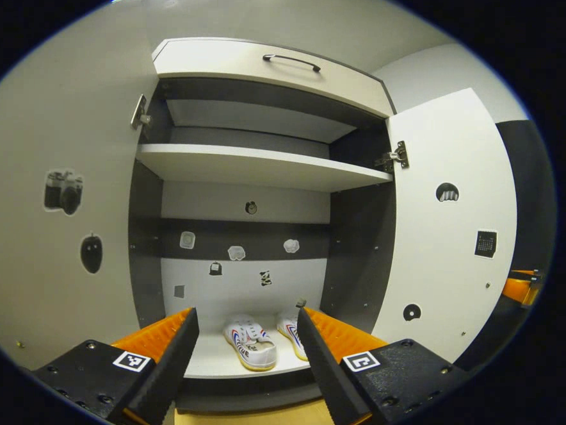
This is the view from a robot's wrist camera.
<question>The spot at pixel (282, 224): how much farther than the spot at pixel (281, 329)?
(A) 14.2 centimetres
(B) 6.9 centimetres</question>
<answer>A</answer>
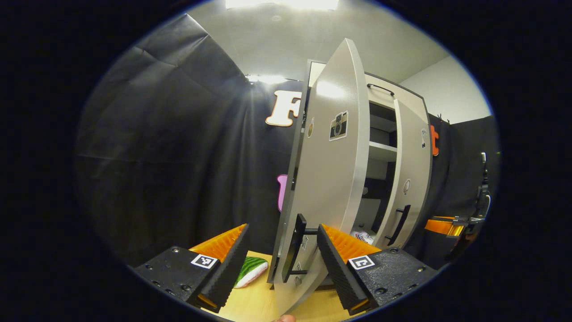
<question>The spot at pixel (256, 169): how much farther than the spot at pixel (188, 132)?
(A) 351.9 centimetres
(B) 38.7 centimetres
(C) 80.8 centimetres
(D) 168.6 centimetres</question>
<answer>B</answer>
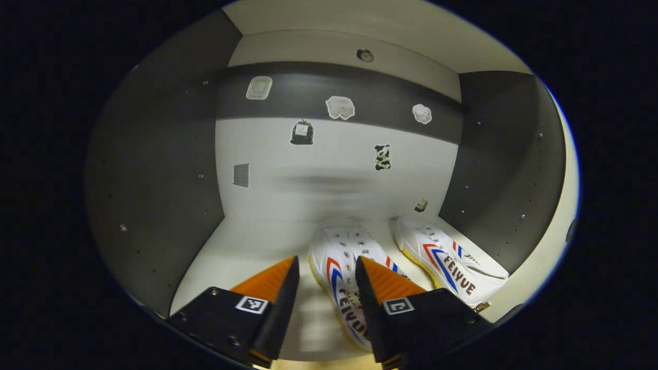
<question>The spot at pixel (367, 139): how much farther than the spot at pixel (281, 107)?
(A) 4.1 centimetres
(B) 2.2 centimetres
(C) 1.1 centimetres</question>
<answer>A</answer>
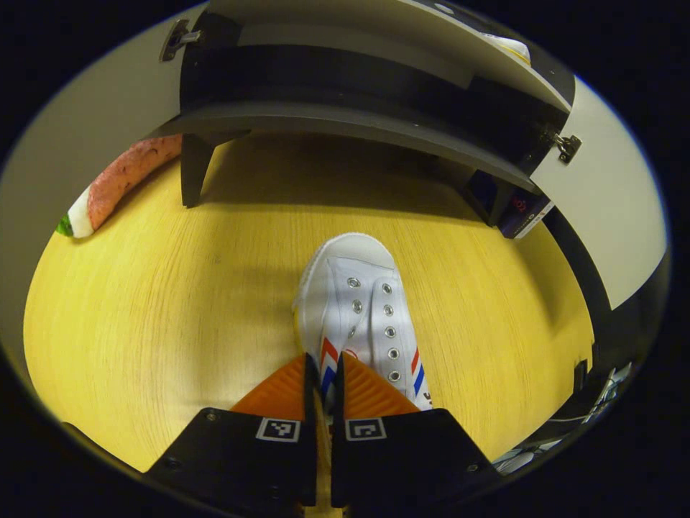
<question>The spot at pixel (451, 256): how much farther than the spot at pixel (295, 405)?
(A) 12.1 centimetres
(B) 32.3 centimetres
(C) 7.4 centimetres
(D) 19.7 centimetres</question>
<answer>D</answer>
